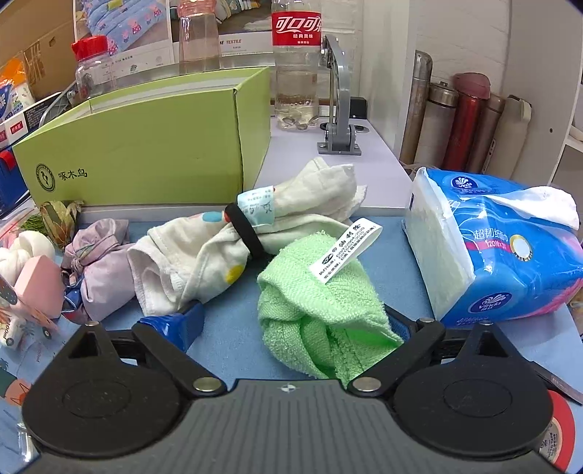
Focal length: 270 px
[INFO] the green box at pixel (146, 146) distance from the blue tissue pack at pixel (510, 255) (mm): 241
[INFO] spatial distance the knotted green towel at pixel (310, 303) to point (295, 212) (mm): 66
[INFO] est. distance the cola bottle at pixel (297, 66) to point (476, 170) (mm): 408
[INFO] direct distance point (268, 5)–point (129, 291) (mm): 437
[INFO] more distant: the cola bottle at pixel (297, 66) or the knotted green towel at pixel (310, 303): cola bottle
